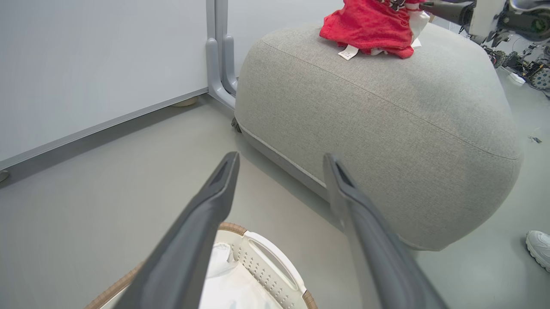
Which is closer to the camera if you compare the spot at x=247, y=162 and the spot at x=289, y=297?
the spot at x=289, y=297
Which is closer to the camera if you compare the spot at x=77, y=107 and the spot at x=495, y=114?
the spot at x=495, y=114
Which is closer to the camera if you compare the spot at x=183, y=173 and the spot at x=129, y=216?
the spot at x=129, y=216
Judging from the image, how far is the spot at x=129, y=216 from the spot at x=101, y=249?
81 millimeters
